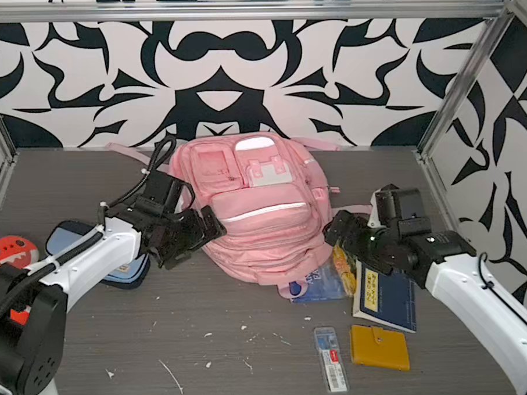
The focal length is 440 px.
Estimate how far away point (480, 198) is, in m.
1.02
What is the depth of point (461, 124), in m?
1.14
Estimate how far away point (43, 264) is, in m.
0.52
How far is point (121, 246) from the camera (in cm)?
61.8
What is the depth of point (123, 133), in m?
1.25
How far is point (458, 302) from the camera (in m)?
0.54
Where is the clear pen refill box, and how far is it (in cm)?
(330, 356), 85.7 cm
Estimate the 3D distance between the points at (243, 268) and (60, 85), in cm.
65.4
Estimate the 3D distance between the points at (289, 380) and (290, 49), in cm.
74.2
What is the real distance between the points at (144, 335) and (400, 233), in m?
0.54
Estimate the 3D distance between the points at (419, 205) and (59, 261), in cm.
51.5
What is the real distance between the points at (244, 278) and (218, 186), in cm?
24.0
